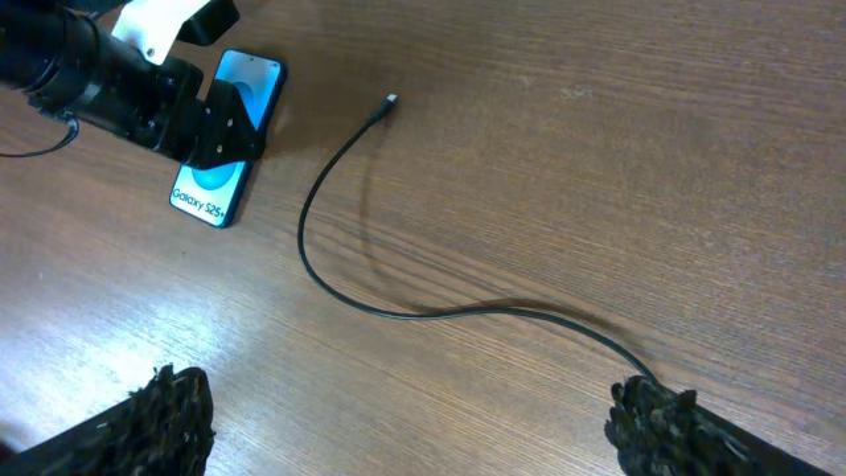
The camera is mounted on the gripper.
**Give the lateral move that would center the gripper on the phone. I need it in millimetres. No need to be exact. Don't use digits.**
Left: one hundred ninety-five millimetres.

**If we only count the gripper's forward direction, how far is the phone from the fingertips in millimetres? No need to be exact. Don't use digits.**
Two hundred ninety-seven millimetres.

